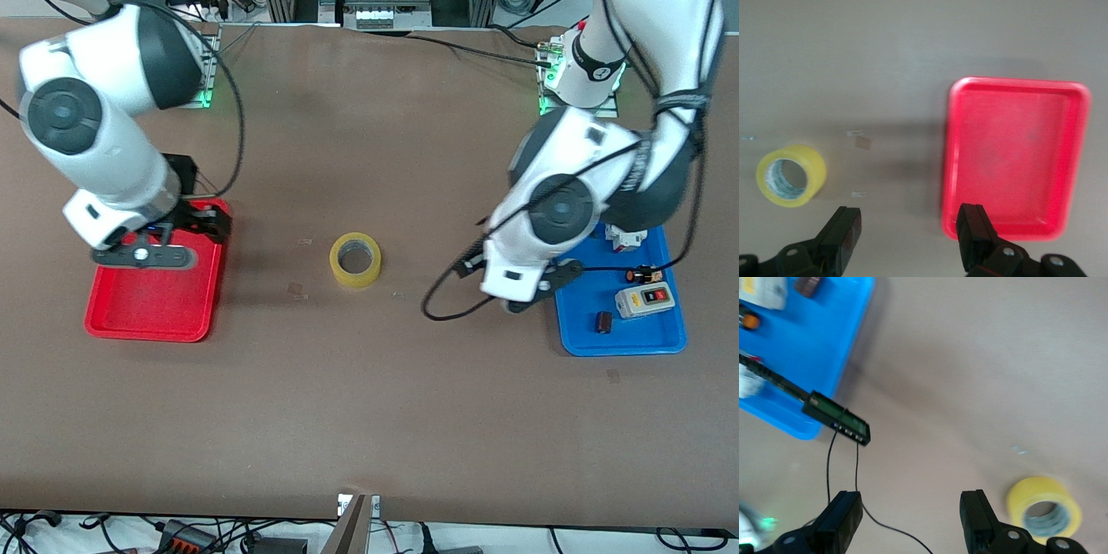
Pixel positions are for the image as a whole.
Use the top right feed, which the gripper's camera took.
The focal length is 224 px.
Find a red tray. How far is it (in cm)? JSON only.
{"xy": [1015, 83], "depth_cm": 41.2}
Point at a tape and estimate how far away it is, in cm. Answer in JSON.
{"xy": [790, 175], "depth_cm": 45.4}
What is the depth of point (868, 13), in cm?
39.6
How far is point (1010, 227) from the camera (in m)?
0.49
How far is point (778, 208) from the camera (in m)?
0.47
